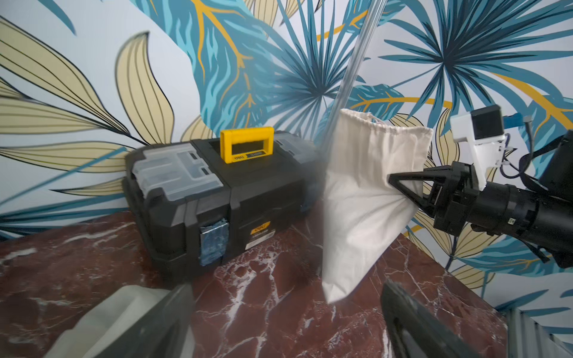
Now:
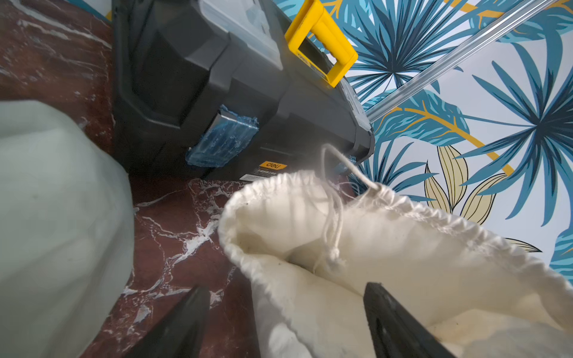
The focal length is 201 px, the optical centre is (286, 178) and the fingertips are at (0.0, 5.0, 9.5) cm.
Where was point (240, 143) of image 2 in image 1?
[223, 237]
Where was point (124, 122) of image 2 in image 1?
[160, 268]
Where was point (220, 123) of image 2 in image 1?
[205, 236]
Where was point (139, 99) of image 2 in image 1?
[161, 253]
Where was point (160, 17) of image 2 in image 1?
[153, 215]
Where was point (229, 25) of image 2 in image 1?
[183, 193]
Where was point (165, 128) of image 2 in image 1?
[179, 258]
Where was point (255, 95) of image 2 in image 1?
[214, 210]
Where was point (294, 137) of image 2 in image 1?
[256, 207]
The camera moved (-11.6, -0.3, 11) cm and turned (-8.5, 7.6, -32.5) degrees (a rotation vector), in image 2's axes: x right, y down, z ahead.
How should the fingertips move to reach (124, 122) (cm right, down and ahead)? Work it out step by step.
Same point in image 1: (160, 268)
Lens distortion: small, but non-square pixels can throw off triangulation
Depth ≈ 15.5 cm
Right of the camera ≈ -12.5 cm
Down from the camera ≈ -4.0 cm
Offset = (right, down, depth) - fingertips = (-12.5, -4.0, 15.5) - (0.0, 5.0, 9.5) = (-12.5, -9.0, 6.0) cm
Would closing now pinch that exact spot? no
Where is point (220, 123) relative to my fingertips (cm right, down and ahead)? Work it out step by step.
Same point in image 1: (205, 236)
Lens distortion: small
Without the rotation = (205, 236) rotated by (8.5, -7.6, 32.5) degrees = (163, 147)
Shift in x = 163 - 220 = -57 px
Pixels from centre = 163 - 286 = -123 px
Depth = (focal length × move right - pixels from centre × move ahead) / shift = (201 × (-11.6) - (-123) × 11) / (-57) = (-2331.6 - (-1353)) / (-57) = -978.6 / (-57) = 17.2 cm
Right of the camera ≈ -5.6 cm
Down from the camera ≈ -4.4 cm
Offset = (right, down, depth) - fingertips = (-5.6, -4.4, 17.2) - (0.0, 5.0, 9.5) = (-5.6, -9.4, 7.7) cm
Would closing now pinch that exact spot? no
